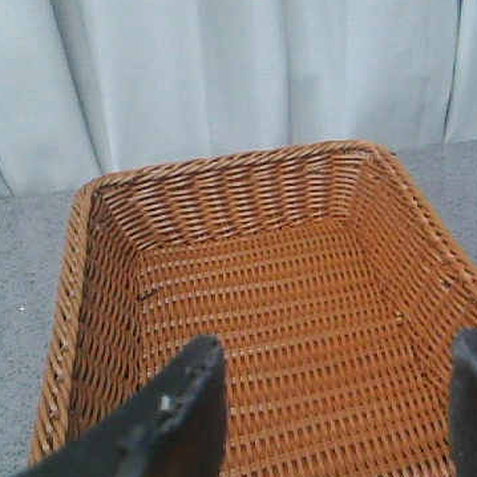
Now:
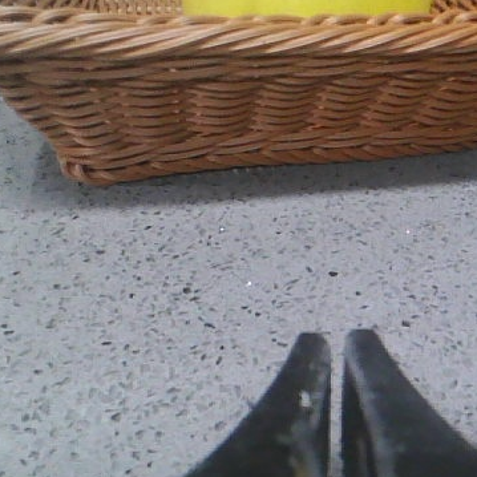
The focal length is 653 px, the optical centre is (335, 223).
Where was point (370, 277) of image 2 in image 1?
out of view
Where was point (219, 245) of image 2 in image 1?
out of view
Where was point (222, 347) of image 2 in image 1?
out of view
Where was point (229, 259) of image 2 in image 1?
out of view
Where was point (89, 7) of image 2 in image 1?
[133, 347]
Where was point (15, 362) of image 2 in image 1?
out of view
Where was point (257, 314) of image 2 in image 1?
out of view
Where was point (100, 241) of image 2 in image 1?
out of view
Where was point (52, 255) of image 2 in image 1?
out of view
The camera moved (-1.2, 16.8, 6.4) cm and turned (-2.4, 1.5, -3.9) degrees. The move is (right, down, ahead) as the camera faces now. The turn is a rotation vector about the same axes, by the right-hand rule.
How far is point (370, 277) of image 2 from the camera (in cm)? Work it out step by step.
Match in image 1: out of view, so can't triangulate
Depth by eye ≈ 20.8 cm
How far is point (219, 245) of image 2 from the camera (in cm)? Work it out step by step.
Match in image 1: out of view, so can't triangulate
Depth by eye ≈ 21.7 cm
